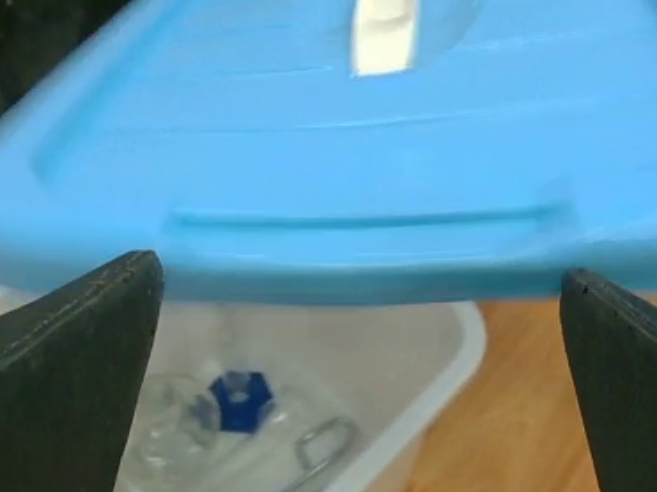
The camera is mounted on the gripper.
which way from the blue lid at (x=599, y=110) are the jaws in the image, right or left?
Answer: left
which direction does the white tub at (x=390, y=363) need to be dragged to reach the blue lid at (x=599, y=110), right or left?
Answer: right
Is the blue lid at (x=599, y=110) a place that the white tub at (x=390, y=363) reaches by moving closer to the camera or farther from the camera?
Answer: closer
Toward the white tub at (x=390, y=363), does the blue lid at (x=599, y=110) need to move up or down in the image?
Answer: down
